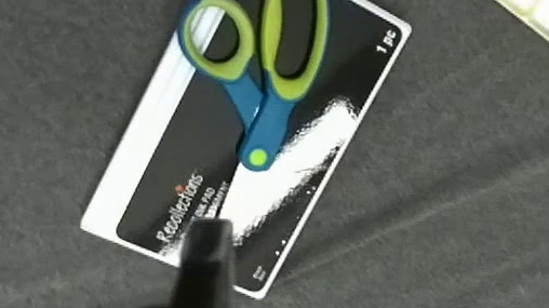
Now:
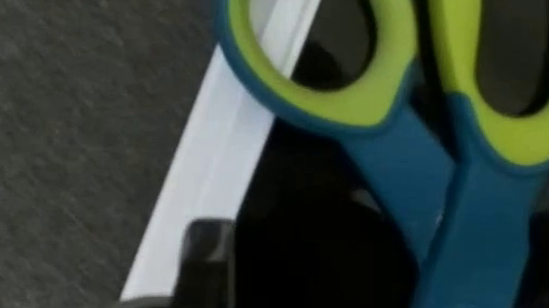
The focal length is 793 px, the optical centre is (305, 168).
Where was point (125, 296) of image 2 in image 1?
[124, 129]
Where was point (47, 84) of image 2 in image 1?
[98, 39]
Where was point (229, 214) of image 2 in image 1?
[172, 101]
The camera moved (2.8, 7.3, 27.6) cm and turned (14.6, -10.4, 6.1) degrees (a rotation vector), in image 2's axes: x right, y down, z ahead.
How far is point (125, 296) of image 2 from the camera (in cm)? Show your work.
Match in image 1: (124, 129)
Lens distortion: small
With the camera's turn undone = (124, 129) rotated by (-14.6, 10.4, -6.1) degrees = (277, 344)
Shift in x = 277 - 125 = 152 px
Pixels from centre = 277 - 305 = -28 px
Depth = (focal length * move right - pixels from centre * move ahead) / shift = (793 * 2.8 - (-28) * 27.6) / 152 = (2220.4 - (-772.8)) / 152 = 2993.2 / 152 = 19.7 cm
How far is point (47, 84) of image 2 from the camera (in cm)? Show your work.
Match in image 1: (98, 39)
Lens distortion: small
With the camera's turn undone = (98, 39) rotated by (-14.6, 10.4, -6.1) degrees = (246, 258)
Shift in x = 246 - 47 = 199 px
Pixels from centre = 246 - 305 = -59 px
Depth = (focal length * move right - pixels from centre * move ahead) / shift = (793 * 2.8 - (-59) * 27.6) / 199 = (2220.4 - (-1628.4)) / 199 = 3848.8 / 199 = 19.3 cm
